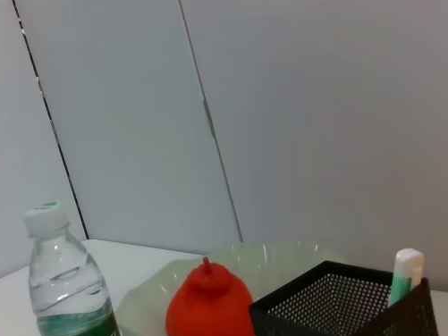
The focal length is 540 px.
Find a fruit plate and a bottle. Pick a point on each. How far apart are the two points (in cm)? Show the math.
Fruit plate: at (266, 267), depth ~ 56.0 cm
Bottle: at (71, 303), depth ~ 41.3 cm
Difference in the image plane ~ 17.5 cm
Depth difference = 56.0 - 41.3 = 14.7 cm
Total distance = sqrt(difference in the image plane**2 + depth difference**2) = sqrt(17.5**2 + 14.7**2) = 22.9 cm
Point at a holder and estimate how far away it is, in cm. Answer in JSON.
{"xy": [329, 320], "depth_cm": 35.3}
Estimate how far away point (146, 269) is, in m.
0.754
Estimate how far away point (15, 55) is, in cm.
93.4
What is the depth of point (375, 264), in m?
0.546
